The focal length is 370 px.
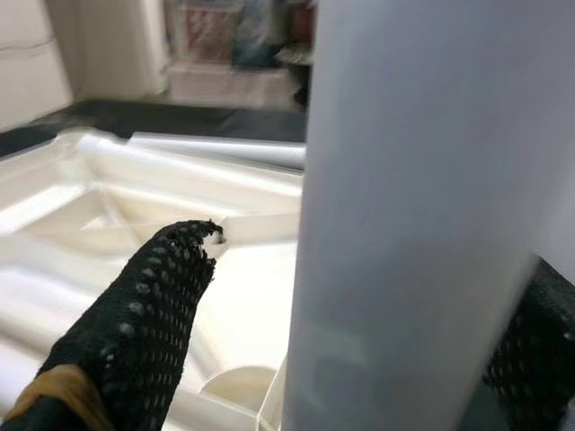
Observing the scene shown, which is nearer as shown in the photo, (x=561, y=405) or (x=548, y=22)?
(x=548, y=22)

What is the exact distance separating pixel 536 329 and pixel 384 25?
0.187 ft

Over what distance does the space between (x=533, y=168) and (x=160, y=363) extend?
6.5 cm

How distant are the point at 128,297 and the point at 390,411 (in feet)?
0.166

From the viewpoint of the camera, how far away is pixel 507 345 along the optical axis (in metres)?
0.067

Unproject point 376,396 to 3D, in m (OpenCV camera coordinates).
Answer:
(0.016, 0.033, 0.063)

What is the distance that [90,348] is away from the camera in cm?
5.5

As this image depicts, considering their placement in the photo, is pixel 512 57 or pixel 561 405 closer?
pixel 512 57

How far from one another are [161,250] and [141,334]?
2.0 cm

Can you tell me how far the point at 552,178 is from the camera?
50mm

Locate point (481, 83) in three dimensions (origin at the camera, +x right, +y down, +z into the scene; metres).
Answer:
(0.022, -0.014, 0.042)

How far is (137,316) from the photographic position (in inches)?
2.41

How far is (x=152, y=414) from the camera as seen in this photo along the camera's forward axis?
61 mm

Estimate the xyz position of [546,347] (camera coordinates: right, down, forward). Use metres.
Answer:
(0.044, 0.023, 0.062)

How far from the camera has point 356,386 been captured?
6.4cm

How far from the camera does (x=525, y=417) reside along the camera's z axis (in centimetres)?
6.5

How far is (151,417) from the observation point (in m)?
0.060

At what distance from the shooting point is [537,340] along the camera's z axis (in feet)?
0.207

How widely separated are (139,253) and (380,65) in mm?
60
